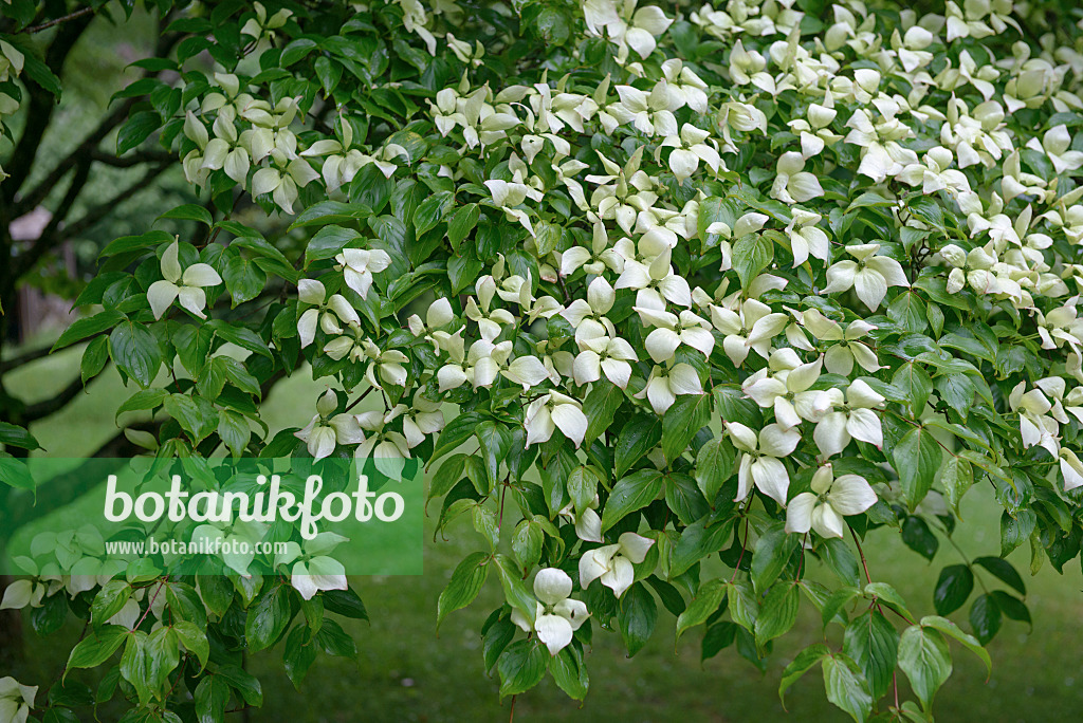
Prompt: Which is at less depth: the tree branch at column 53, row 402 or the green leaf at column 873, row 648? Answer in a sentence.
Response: The tree branch at column 53, row 402 and the green leaf at column 873, row 648 differ in depth, and the closer of them is the green leaf.

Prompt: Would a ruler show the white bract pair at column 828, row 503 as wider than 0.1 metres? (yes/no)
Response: No

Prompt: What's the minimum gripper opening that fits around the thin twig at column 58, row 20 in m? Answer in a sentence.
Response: The width across the thin twig at column 58, row 20 works out to 0.007 metres.

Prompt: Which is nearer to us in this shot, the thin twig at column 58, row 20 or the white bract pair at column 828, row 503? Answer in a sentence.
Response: Measured from the camera, the closer of the thin twig at column 58, row 20 and the white bract pair at column 828, row 503 is the white bract pair.

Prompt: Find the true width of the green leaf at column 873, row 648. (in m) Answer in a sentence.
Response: Width-wise, the green leaf at column 873, row 648 comes in at 0.041 metres.

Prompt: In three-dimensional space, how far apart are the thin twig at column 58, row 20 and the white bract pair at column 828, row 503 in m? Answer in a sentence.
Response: The vector from the thin twig at column 58, row 20 to the white bract pair at column 828, row 503 has a length of 0.891 metres.

